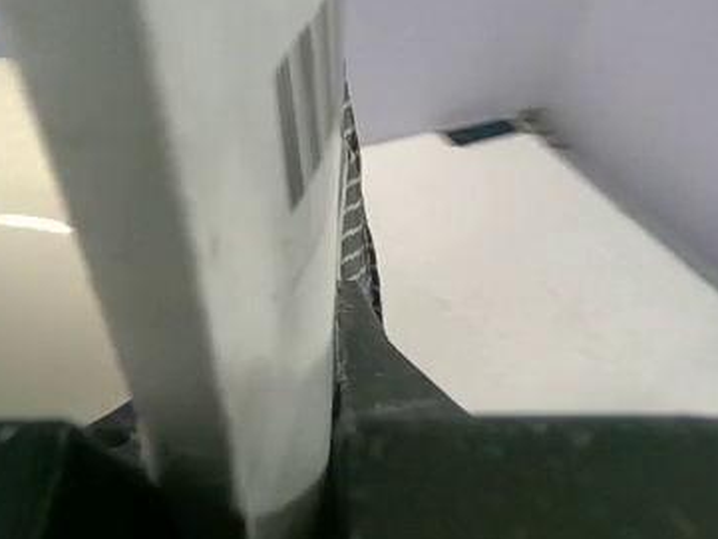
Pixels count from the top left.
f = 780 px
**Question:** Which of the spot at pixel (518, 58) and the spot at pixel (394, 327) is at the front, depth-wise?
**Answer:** spot at pixel (394, 327)

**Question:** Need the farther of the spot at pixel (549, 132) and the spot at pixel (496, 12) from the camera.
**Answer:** spot at pixel (549, 132)

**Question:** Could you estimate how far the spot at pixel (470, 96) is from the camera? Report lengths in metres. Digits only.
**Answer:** 0.907

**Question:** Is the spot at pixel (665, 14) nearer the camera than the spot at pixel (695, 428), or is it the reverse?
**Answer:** spot at pixel (695, 428)

